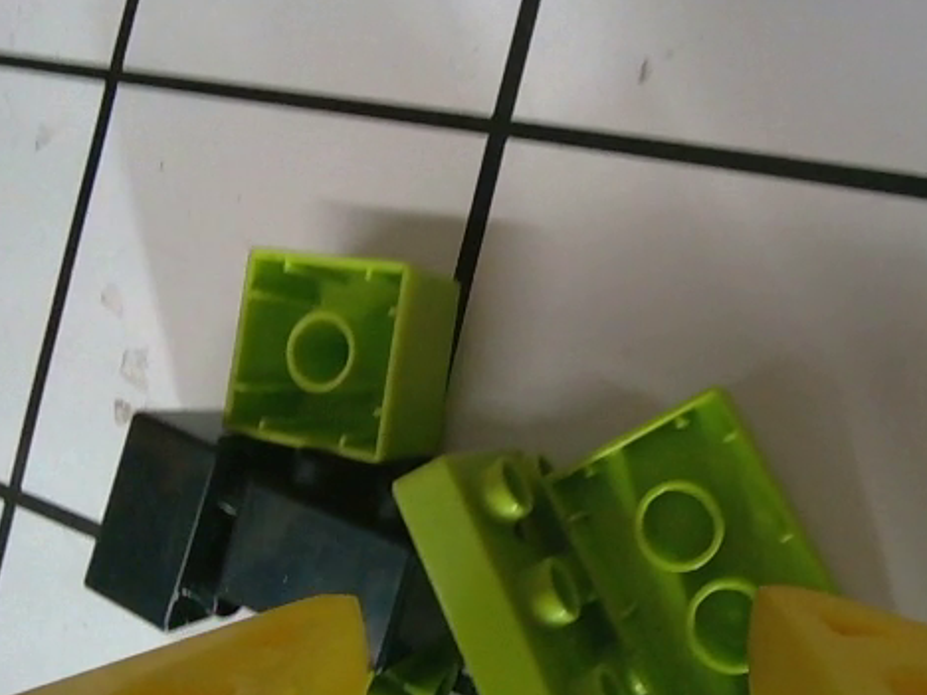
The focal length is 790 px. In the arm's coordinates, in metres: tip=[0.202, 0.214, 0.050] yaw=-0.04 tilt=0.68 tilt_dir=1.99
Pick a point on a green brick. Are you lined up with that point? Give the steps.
Green brick: at (345, 337)
Where the gripper would land, going straight down: (604, 600)
Offset right in the picture ≈ -0.044 m
Offset up in the picture ≈ 0.041 m
Picture right, in the arm's axes = (cos(yaw), sin(yaw)) = (cos(-0.04), sin(-0.04)) = (0.999, -0.040)
Picture up, in the arm's axes = (-sin(yaw), cos(yaw)) = (0.040, 0.999)
Move = offset right · picture right + offset up · picture up = -0.044 · (0.999, -0.040) + 0.041 · (0.040, 0.999) = (-0.042, 0.043) m
Goal = tip + move = (0.202, 0.214) + (-0.042, 0.043) = (0.160, 0.257) m
Length of the move = √((-0.042)² + 0.043²) = 0.060 m
Lined up (within 0.02 m)? 0.060 ≥ 0.02, so no
